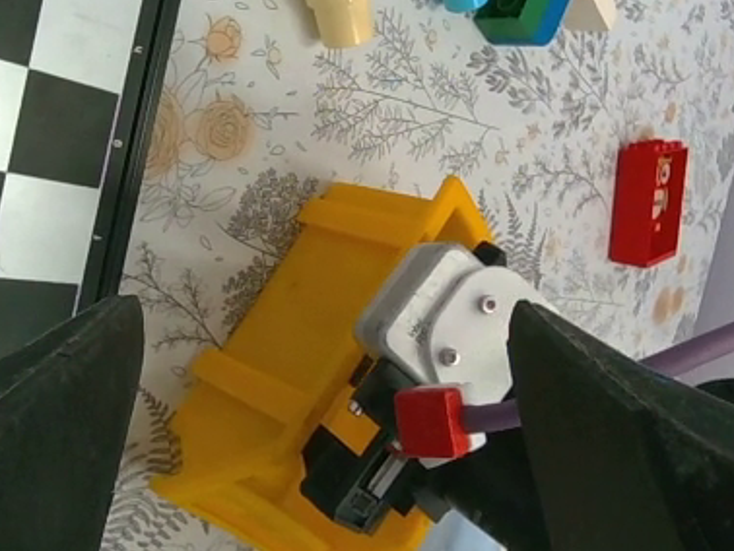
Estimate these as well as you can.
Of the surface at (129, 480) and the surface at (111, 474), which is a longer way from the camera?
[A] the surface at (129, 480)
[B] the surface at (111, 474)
A
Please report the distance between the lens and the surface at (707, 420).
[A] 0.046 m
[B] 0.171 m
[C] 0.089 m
C
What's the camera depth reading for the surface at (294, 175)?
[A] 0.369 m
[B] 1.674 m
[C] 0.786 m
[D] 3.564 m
A
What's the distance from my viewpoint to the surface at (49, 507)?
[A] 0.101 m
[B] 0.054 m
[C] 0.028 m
A
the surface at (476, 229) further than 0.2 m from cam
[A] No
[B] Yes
B
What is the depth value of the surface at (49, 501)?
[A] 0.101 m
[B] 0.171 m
A
